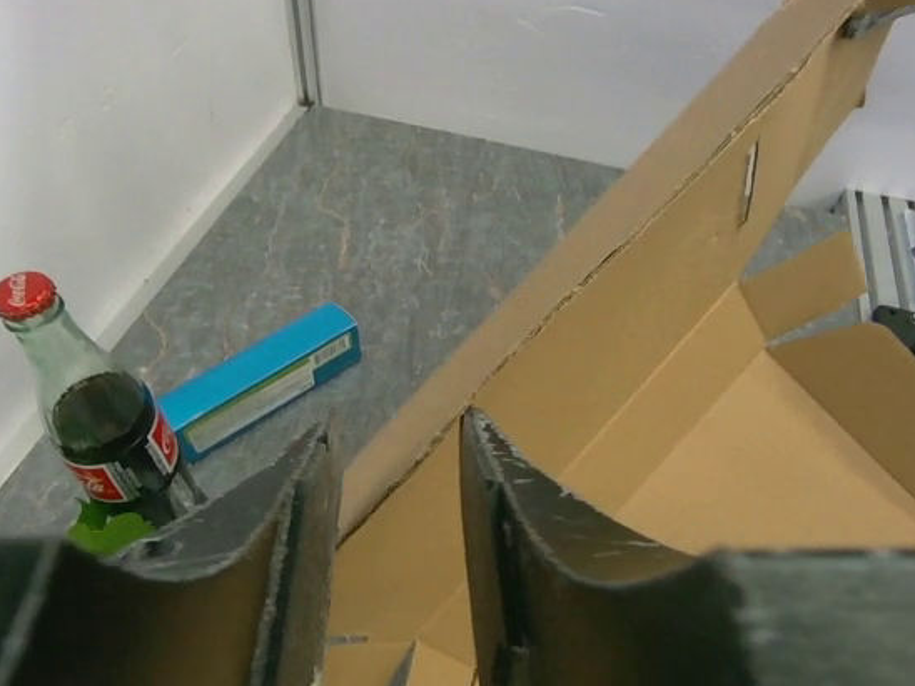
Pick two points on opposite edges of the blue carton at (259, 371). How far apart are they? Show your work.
Actual span ≈ 6.0 cm
Edge pixels: (246, 349), (280, 406)
Span in pixels = √((280 - 246)² + (406 - 349)²) = 66 px
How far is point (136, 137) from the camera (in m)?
0.648
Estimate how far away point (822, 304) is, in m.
0.346
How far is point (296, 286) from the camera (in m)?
0.695
